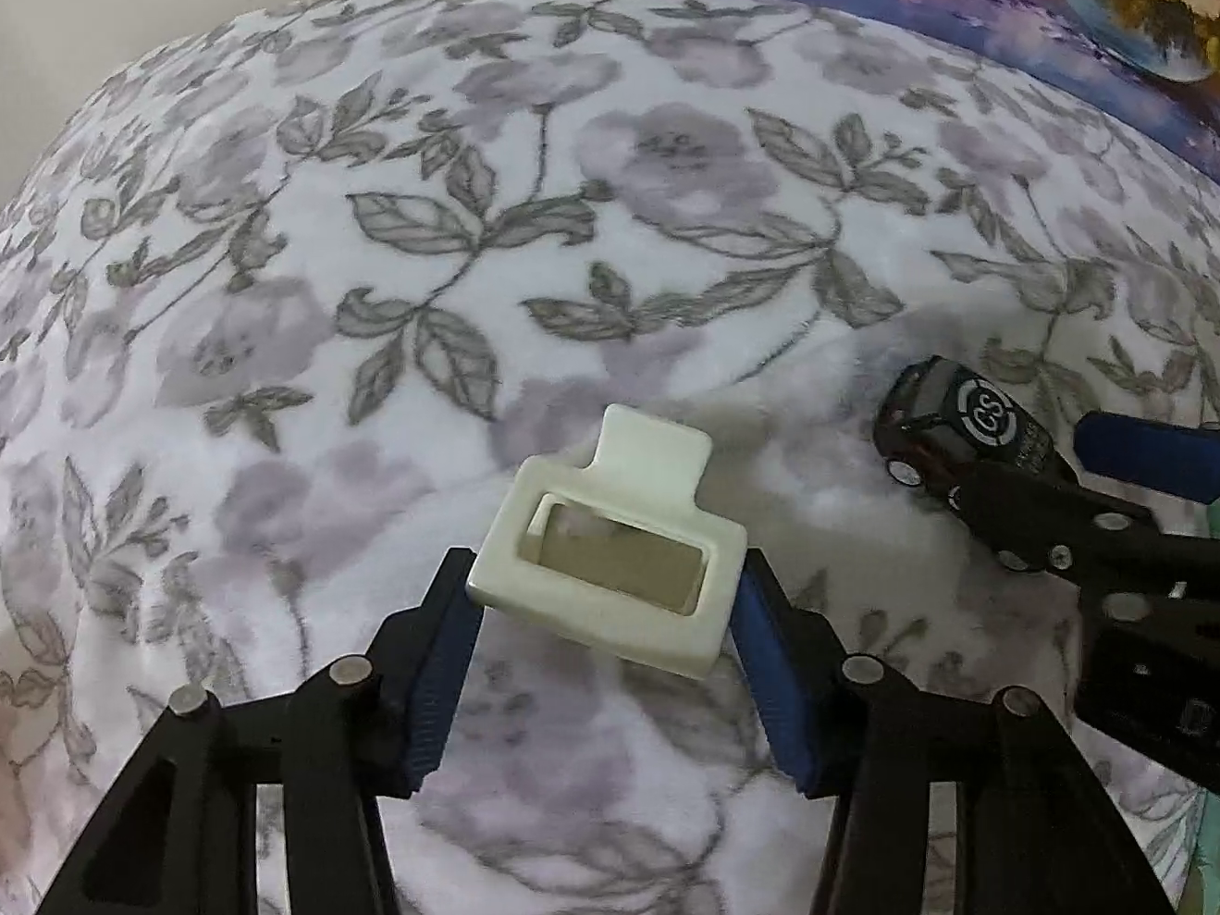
Q1. How much is the width of the cream plastic block at (656,605) (centimetres)? Roughly is fine.
A1. 5 centimetres

Q2. What's the depth of the cream plastic block at (656,605) in this frame (centimetres)? Roughly is fine.
A2. 11 centimetres

Q3. Give me the direct distance from the flowered cloth at (352,254) to the black toy car at (943,417). Give it in centimetres. Roughly is fine.
A3. 19 centimetres

